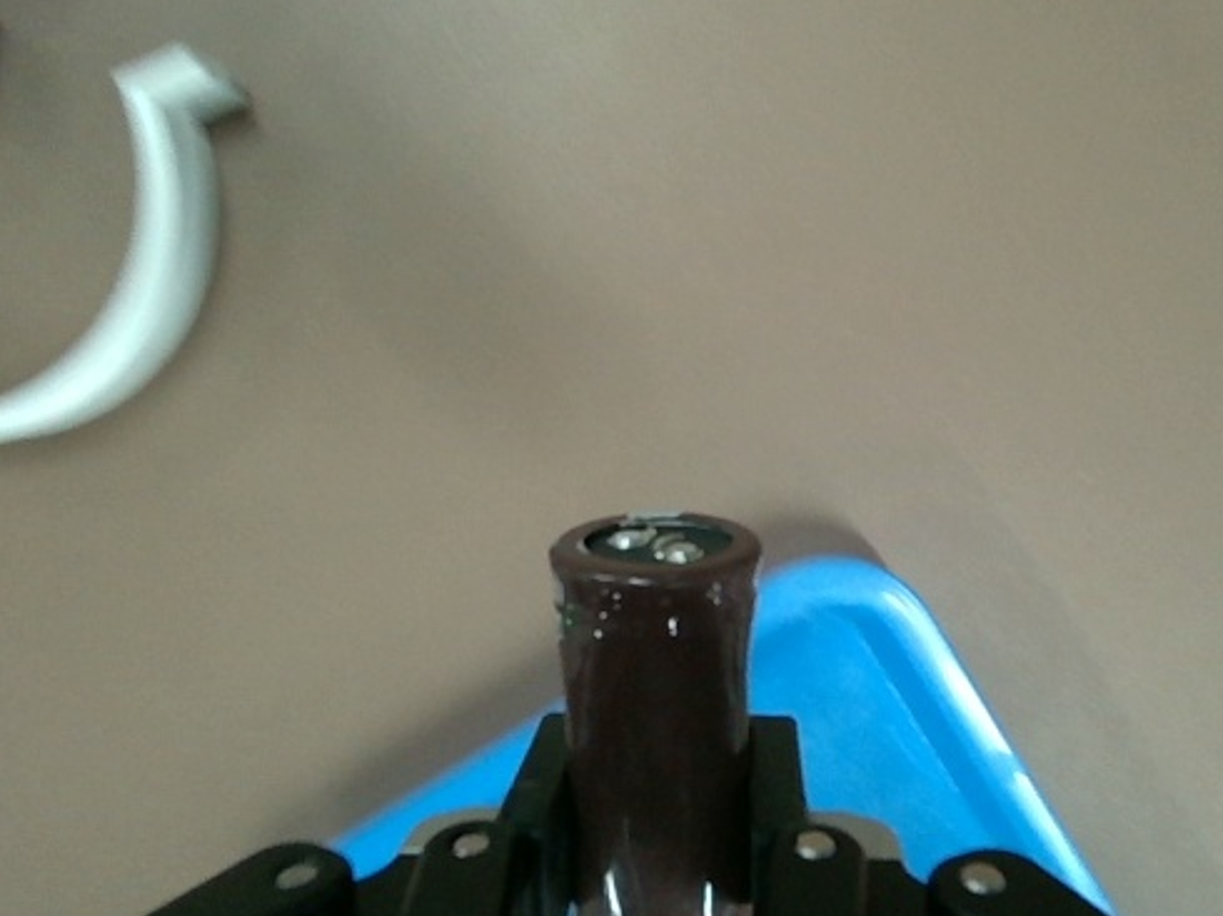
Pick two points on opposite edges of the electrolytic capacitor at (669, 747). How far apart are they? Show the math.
Real size ~ 2.6 cm
Endpoints: (567, 747), (750, 747)
Apparent size = 750 - 567 = 183 px
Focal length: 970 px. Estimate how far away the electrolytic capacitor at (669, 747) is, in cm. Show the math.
Depth = focal length * real size / apparent size = 970 * 2.6 / 183 = 13.8 cm
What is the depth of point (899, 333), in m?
0.339
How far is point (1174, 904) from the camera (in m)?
0.363
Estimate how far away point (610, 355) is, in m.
0.337
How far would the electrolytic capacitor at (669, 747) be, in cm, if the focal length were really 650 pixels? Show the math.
Depth = focal length * real size / apparent size = 650 * 2.6 / 183 = 9.2 cm
